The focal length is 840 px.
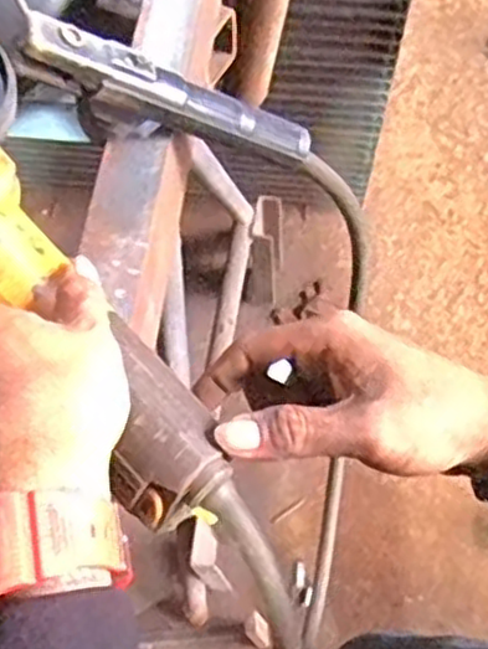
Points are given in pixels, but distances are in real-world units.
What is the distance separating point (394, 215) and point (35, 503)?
1477mm

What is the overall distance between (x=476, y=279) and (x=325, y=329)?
130.4 centimetres

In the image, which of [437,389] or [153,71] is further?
[153,71]

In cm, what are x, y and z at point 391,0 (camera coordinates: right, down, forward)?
(19.1, -42.0, 107.5)

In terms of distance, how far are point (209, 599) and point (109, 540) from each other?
43.22 inches

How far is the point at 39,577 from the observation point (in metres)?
0.242

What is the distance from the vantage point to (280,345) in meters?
0.384

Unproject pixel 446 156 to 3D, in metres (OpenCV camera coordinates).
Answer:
(0.420, -0.348, 1.730)

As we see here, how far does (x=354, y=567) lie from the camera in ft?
4.479

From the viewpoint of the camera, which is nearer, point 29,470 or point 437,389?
point 29,470

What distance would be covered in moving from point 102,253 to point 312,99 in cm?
88.5

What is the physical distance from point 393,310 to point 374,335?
121.7 cm

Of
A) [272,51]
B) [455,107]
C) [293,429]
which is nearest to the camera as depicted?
[293,429]

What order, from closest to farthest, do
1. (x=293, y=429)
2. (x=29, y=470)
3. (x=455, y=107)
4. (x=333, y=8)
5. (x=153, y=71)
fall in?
(x=29, y=470)
(x=293, y=429)
(x=153, y=71)
(x=333, y=8)
(x=455, y=107)

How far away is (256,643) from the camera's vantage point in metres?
1.289

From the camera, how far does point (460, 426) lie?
359 mm

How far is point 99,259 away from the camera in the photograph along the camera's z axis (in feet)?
1.496

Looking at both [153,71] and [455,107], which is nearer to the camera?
[153,71]

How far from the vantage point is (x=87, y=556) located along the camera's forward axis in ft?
0.828

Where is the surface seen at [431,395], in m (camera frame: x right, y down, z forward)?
(0.080, 0.030, 0.358)

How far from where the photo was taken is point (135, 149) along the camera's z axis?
490mm

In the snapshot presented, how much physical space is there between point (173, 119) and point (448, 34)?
5.230 feet

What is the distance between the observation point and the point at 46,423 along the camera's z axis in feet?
0.897
